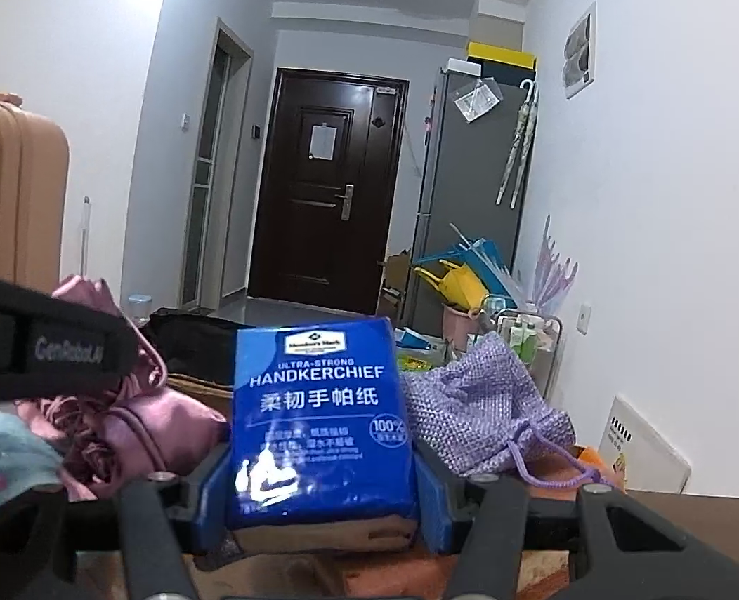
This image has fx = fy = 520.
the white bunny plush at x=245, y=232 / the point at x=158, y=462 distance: not in view
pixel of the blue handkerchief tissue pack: x=320, y=412
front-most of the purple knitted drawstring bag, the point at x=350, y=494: the point at x=350, y=494
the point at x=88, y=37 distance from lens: 223.5 cm
